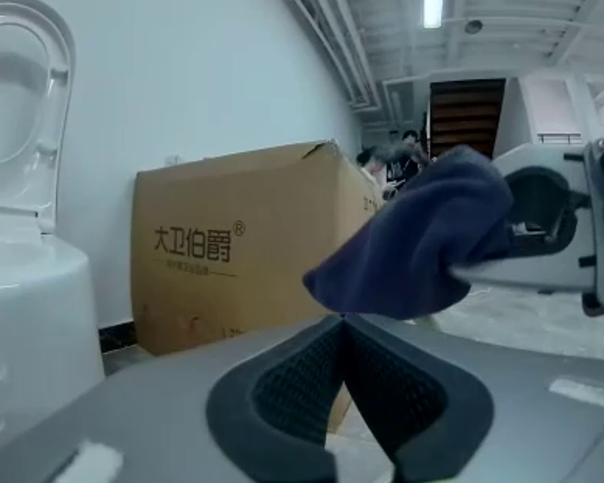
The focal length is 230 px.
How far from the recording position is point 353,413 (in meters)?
0.536

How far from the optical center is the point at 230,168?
1.850 ft

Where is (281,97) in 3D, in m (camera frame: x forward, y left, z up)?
(1.651, 0.196, 1.127)

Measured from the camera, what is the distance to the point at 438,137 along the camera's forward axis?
348.7 centimetres

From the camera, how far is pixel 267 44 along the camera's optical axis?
1395 mm

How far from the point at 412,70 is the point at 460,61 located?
2.359ft

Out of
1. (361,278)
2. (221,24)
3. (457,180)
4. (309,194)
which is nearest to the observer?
(457,180)

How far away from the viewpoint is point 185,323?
671 millimetres

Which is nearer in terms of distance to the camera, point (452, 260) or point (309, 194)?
point (452, 260)

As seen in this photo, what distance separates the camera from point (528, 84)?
6.634 ft

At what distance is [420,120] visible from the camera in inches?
147.25

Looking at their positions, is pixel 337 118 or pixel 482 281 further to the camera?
pixel 337 118

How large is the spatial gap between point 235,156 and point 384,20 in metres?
2.801

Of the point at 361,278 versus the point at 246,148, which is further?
the point at 246,148

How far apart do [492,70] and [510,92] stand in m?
0.608

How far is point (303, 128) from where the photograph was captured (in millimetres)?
2011

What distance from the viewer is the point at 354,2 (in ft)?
5.405

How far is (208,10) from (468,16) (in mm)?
2719

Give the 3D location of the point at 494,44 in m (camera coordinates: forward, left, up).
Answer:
(1.715, -2.429, 2.519)

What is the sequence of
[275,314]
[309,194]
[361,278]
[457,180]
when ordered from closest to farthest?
1. [457,180]
2. [361,278]
3. [309,194]
4. [275,314]

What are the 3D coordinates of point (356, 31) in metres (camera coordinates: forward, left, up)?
(1.770, -0.474, 2.132)

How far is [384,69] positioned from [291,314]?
3672mm

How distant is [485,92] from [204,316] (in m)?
4.394
